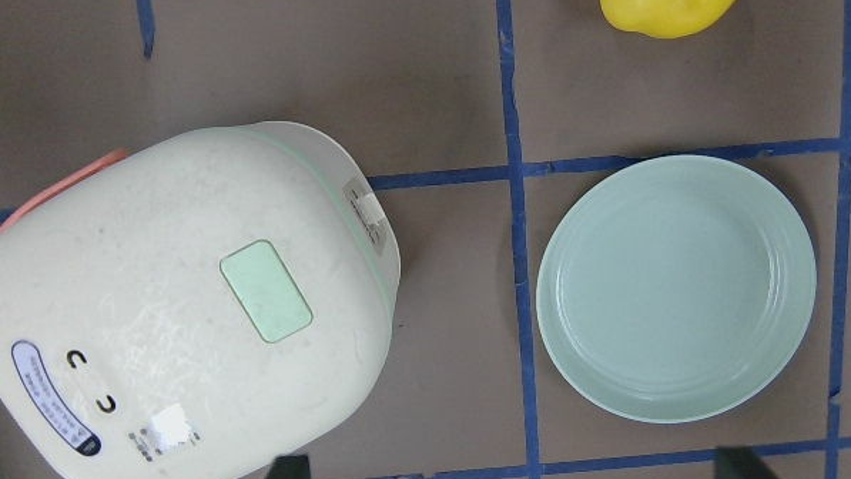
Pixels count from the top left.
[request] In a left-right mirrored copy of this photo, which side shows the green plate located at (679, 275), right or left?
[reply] left
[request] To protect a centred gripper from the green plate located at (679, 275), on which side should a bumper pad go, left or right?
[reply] right
